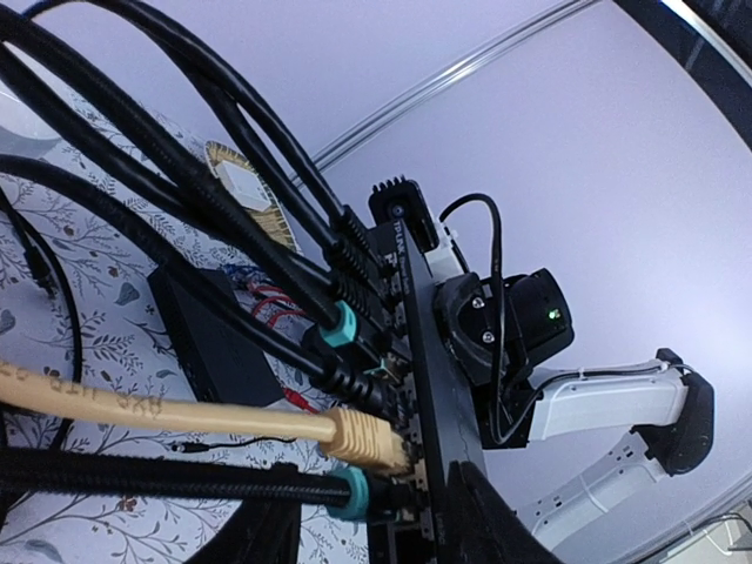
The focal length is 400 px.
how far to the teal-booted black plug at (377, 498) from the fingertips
1.3 cm
